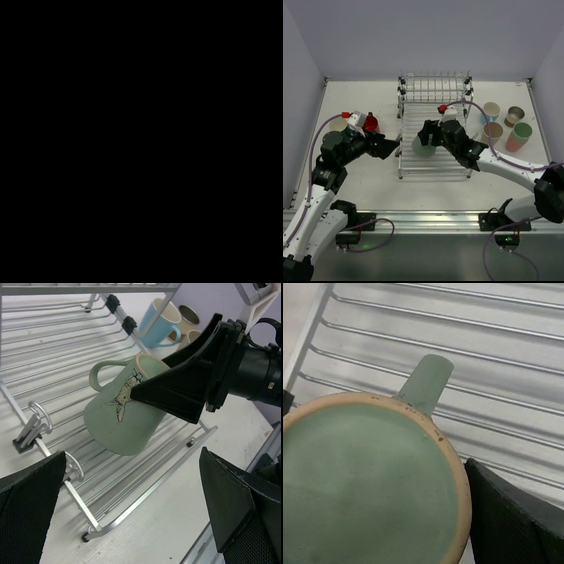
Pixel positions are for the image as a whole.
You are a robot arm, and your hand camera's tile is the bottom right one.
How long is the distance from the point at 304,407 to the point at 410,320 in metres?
0.24

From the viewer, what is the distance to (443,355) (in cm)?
33.0

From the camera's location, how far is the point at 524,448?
11.83 inches

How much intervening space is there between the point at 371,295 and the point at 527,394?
0.547 ft

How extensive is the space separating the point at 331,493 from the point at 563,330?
258mm

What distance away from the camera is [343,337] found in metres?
0.35

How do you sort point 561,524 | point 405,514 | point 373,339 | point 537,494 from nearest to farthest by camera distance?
1. point 561,524
2. point 405,514
3. point 537,494
4. point 373,339

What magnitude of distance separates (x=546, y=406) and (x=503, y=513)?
0.682 feet

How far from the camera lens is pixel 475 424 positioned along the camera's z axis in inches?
12.21

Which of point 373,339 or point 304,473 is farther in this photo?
point 373,339

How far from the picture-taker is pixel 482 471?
5.43 inches

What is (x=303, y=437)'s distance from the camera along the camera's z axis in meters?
0.12

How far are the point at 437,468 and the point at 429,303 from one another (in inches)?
10.04

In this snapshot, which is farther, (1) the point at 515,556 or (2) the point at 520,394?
(2) the point at 520,394

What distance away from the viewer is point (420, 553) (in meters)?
0.12

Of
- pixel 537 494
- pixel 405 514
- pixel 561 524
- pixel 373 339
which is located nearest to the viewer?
pixel 561 524

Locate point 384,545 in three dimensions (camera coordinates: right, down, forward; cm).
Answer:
(-1.2, 3.7, 11.7)

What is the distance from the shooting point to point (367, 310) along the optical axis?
356 mm

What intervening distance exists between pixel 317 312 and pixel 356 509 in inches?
8.19

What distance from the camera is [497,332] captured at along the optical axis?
1.074 feet

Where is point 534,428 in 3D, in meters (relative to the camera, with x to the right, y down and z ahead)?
(0.081, 0.004, 0.303)

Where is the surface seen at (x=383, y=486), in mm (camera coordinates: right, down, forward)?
(-13, 19, 120)

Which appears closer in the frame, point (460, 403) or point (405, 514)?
point (405, 514)
